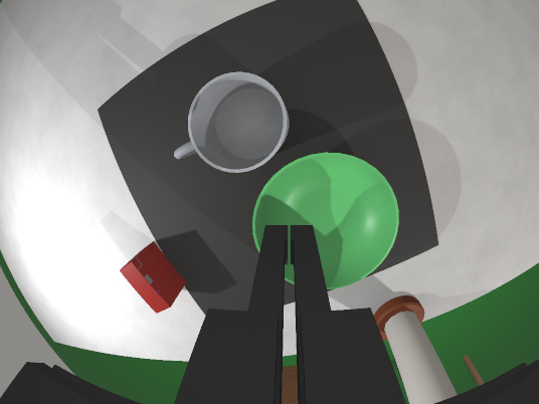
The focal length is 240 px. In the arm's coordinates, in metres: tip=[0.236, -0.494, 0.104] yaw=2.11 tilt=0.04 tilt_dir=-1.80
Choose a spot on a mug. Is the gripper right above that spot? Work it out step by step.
Mug: at (235, 123)
Spot straight below the gripper: (292, 181)
Offset right in the picture: about -0.066 m
Offset up in the picture: about 0.069 m
Picture right, in the arm's axes = (cos(yaw), sin(yaw)) = (cos(2.11), sin(2.11)) = (-0.513, 0.858)
Picture up, in the arm's axes = (-sin(yaw), cos(yaw)) = (-0.858, -0.513)
Move = offset right * picture right + offset up * picture up = -0.066 * (-0.513, 0.858) + 0.069 * (-0.858, -0.513) = (-0.025, -0.092) m
Target = tip + move = (0.236, -0.494) + (-0.025, -0.092) = (0.211, -0.586) m
Length of the move = sqrt((-0.025)^2 + (-0.092)^2) = 0.095 m
Lined up (within 0.02 m)? 0.095 >= 0.02, so no
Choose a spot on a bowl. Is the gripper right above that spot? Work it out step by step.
Bowl: at (335, 212)
Spot straight below the gripper: (292, 181)
Offset right in the picture: about 0.053 m
Offset up in the picture: about -0.041 m
Picture right, in the arm's axes = (cos(yaw), sin(yaw)) = (cos(2.11), sin(2.11)) = (-0.513, 0.858)
Picture up, in the arm's axes = (-sin(yaw), cos(yaw)) = (-0.858, -0.513)
Move = offset right * picture right + offset up * picture up = 0.053 * (-0.513, 0.858) + (-0.041) * (-0.858, -0.513) = (0.008, 0.067) m
Target = tip + move = (0.236, -0.494) + (0.008, 0.067) = (0.244, -0.427) m
Length of the move = sqrt(0.008^2 + 0.067^2) = 0.067 m
Lined up (within 0.02 m)? 0.067 >= 0.02, so no
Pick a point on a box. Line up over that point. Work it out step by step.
Box: at (154, 277)
Spot straight below the gripper: (292, 181)
Offset right in the picture: about -0.187 m
Offset up in the picture: about -0.124 m
Picture right, in the arm's axes = (cos(yaw), sin(yaw)) = (cos(2.11), sin(2.11)) = (-0.513, 0.858)
Picture up, in the arm's axes = (-sin(yaw), cos(yaw)) = (-0.858, -0.513)
Move = offset right * picture right + offset up * picture up = -0.187 * (-0.513, 0.858) + (-0.124) * (-0.858, -0.513) = (0.202, -0.097) m
Target = tip + move = (0.236, -0.494) + (0.202, -0.097) = (0.438, -0.591) m
Length of the move = sqrt(0.202^2 + (-0.097)^2) = 0.224 m
Lined up before the move (within 0.02 m)? 0.224 >= 0.02, so no
